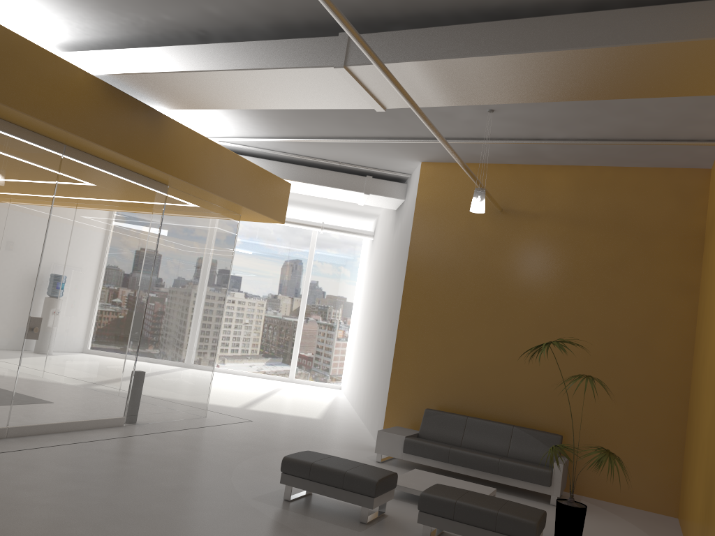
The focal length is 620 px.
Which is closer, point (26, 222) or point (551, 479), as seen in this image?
point (26, 222)

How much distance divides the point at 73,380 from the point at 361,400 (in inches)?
250

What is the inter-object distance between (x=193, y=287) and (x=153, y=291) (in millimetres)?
818

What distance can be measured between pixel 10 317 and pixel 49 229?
3.40 ft

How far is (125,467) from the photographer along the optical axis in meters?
6.22

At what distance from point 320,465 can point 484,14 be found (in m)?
4.29

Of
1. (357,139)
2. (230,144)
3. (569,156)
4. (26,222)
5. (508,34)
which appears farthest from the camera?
(230,144)

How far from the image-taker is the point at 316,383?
682 inches

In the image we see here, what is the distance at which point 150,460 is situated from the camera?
667cm

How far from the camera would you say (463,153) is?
9.08m

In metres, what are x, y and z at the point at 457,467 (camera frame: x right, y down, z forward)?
(1.27, 2.54, 7.87)

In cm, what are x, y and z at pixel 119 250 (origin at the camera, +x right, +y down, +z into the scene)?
(-302, -23, 787)

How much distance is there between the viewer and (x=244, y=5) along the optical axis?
18.7 feet

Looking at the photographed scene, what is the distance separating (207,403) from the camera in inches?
385

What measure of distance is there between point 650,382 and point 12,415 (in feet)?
25.2

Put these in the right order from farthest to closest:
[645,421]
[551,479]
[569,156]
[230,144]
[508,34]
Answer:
[230,144] > [569,156] > [645,421] > [551,479] > [508,34]

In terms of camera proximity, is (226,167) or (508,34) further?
(226,167)

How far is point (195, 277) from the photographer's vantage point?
9236 millimetres

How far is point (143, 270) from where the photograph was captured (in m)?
8.28

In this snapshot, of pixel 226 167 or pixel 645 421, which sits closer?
pixel 645 421

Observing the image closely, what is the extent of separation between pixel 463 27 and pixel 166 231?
517 centimetres

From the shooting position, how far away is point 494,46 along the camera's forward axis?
4.97 metres

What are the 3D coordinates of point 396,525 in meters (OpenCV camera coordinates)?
(0.36, 2.36, 5.67)
